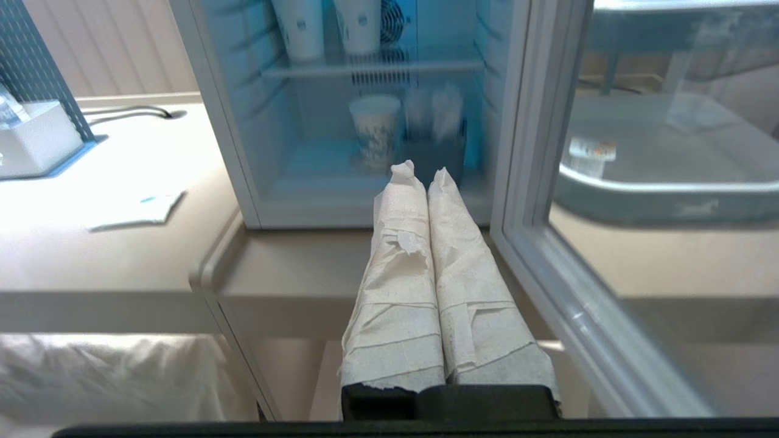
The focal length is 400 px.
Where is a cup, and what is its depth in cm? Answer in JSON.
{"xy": [299, 40], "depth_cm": 55.3}
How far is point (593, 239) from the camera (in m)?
0.532
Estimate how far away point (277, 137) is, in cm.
58.9
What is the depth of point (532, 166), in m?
0.401
